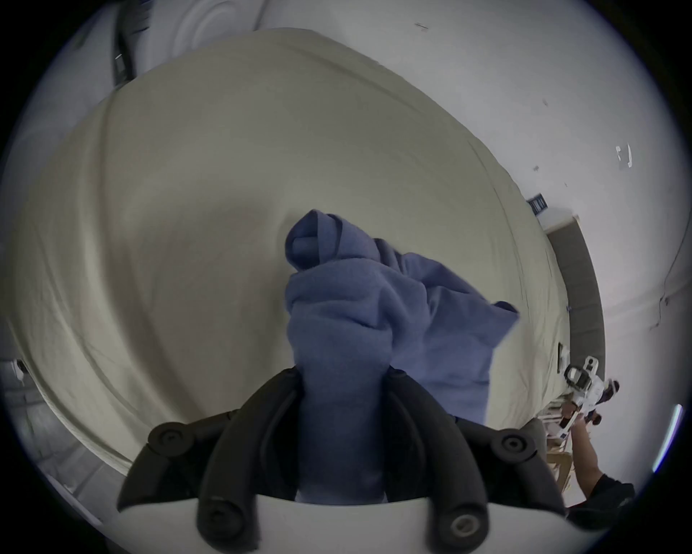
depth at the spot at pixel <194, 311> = 11.0 cm
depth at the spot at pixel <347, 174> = 20.7 cm
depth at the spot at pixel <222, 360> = 11.0 cm
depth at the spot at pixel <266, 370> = 12.2 cm
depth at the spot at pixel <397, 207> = 22.8 cm
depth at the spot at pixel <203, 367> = 10.2 cm
